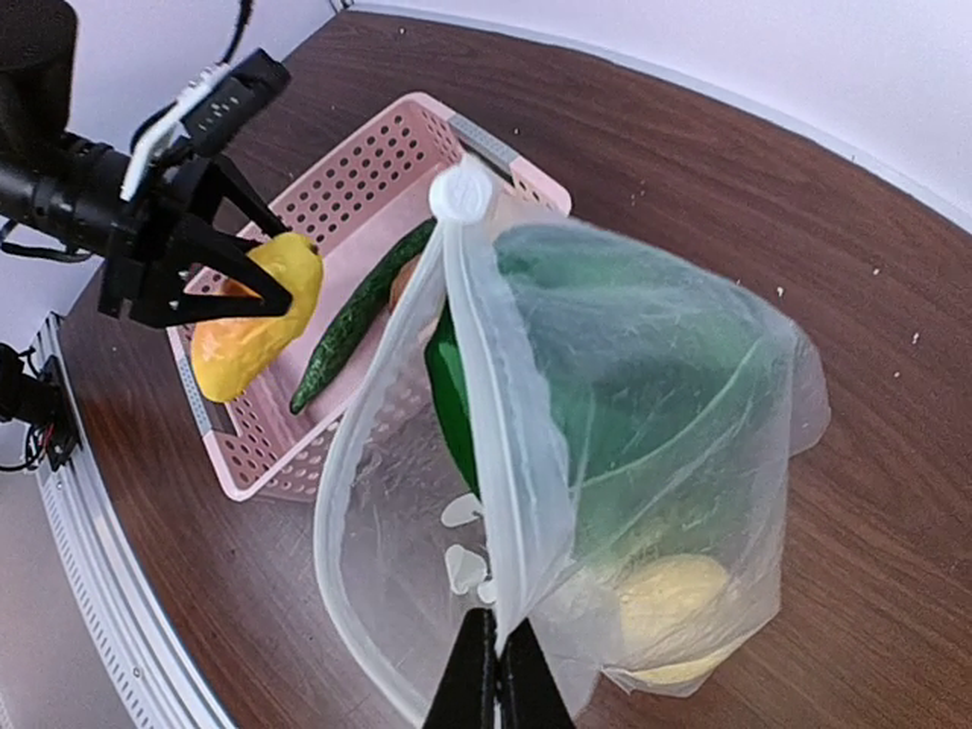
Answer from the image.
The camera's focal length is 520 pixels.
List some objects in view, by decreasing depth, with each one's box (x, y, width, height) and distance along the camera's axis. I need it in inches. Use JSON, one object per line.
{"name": "pink plastic basket", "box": [169, 93, 402, 408], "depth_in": 17.4}
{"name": "green vegetable", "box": [290, 219, 146, 196], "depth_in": 15.6}

